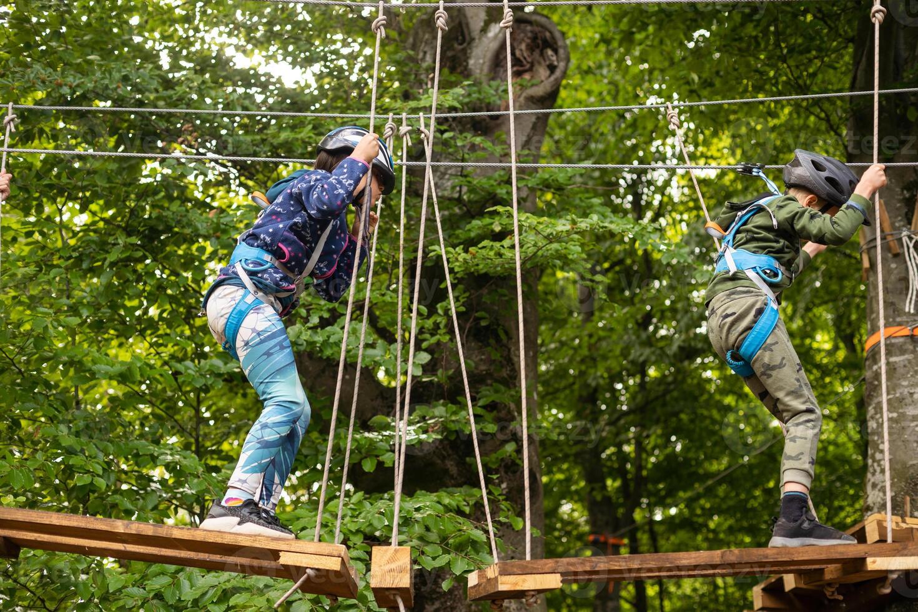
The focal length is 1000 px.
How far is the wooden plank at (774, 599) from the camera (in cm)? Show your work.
Opposite edges: (753, 605), (795, 605)
Actual size ≈ 19.7 cm
Size in pixels = 795 - 753 = 42 px
Depth = focal length * actual size / size in pixels = 1000 * 19.7 / 42 = 469.0 cm
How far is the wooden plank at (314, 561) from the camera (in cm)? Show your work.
Opposite edges: (279, 557), (349, 563)
Actual size ≈ 20.6 cm
Size in pixels = sqrt((349 - 279)^2 + (563 - 557)^2) = 70 px
Depth = focal length * actual size / size in pixels = 1000 * 20.6 / 70 = 294.3 cm
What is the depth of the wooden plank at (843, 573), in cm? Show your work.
Opposite edges: (801, 576), (879, 558)
Actual size ≈ 29.0 cm
Size in pixels = sqrt((879 - 801)^2 + (576 - 558)^2) = 80 px
Depth = focal length * actual size / size in pixels = 1000 * 29.0 / 80 = 362.5 cm
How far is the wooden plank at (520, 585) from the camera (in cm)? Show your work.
Opposite edges: (467, 585), (561, 585)
Actual size ≈ 28.3 cm
Size in pixels = 561 - 467 = 94 px
Depth = focal length * actual size / size in pixels = 1000 * 28.3 / 94 = 301.1 cm
